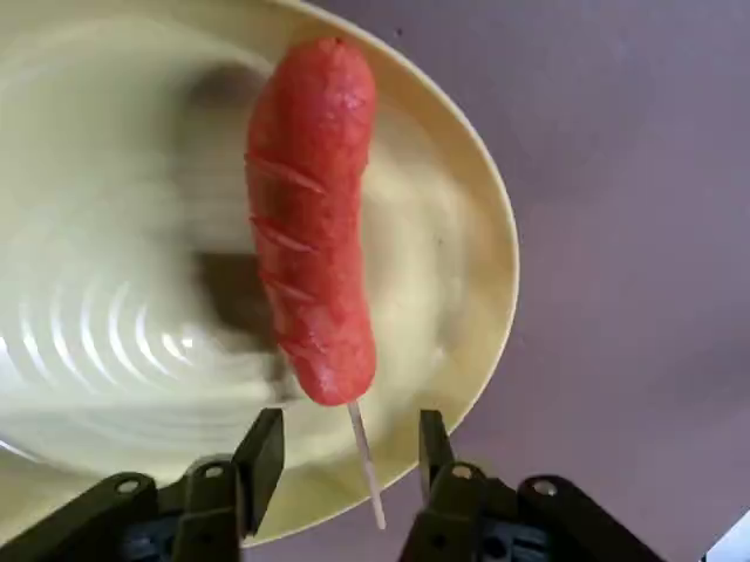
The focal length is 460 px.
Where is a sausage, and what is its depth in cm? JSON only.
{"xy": [311, 122], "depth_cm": 8.8}
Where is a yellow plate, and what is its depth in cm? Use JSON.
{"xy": [125, 96], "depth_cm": 10.0}
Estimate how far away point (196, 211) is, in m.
0.119
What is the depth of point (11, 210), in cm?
10.6
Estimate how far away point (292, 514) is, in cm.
17.8
